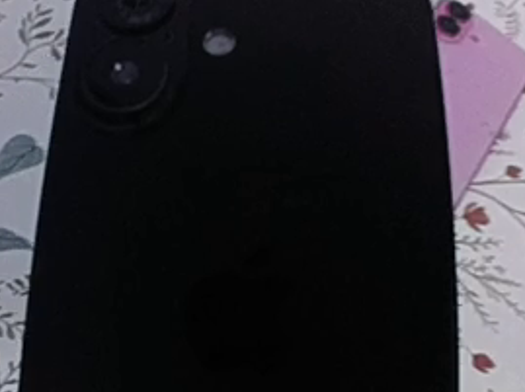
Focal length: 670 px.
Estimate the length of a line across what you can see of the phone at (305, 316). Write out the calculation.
Real span ≈ 7.0 cm
Edge pixels: (28, 316), (455, 316)
Span in the image = 455 − 28 = 427 px
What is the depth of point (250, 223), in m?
0.109
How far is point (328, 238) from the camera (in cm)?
10.7
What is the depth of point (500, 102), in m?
0.344
